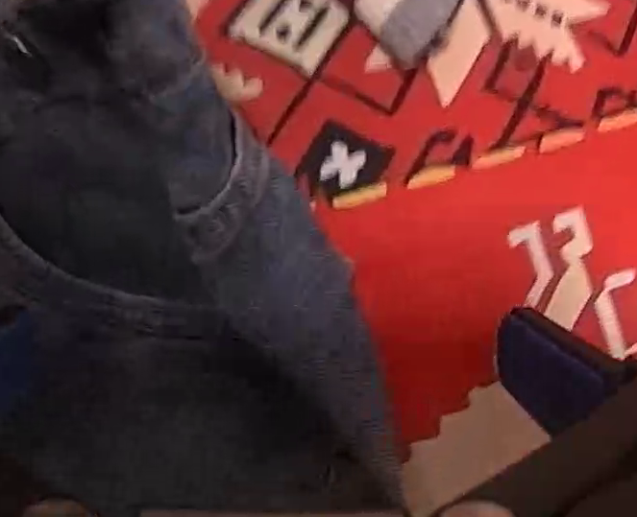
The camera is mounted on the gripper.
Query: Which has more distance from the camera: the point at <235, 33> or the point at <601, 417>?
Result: The point at <235, 33>
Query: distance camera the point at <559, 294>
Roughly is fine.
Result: 22 centimetres
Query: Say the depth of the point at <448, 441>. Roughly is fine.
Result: 21 centimetres
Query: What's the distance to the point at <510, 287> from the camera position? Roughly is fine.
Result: 22 centimetres
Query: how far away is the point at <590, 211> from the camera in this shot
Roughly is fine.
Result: 22 centimetres
